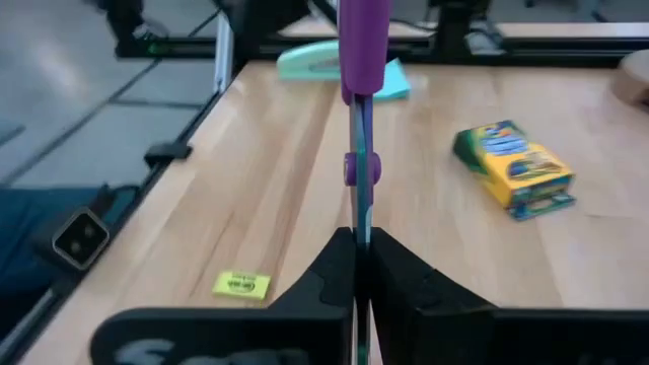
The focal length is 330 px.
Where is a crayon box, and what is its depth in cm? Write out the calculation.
Location: (521, 172)
Edge pixels: (480, 127), (556, 209)
Apparent size = sqrt((556 - 480)^2 + (209 - 127)^2) = 112 px
True size: about 11.4 cm
Distance from the camera = focal length * true size / apparent size = 330 * 11.4 / 112 = 33.6 cm
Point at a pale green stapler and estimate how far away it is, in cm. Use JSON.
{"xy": [307, 62], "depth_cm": 52.3}
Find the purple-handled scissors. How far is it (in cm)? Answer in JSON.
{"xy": [363, 166], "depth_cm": 8.9}
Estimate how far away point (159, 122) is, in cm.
195.2
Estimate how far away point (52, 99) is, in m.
2.227
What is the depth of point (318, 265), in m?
0.077
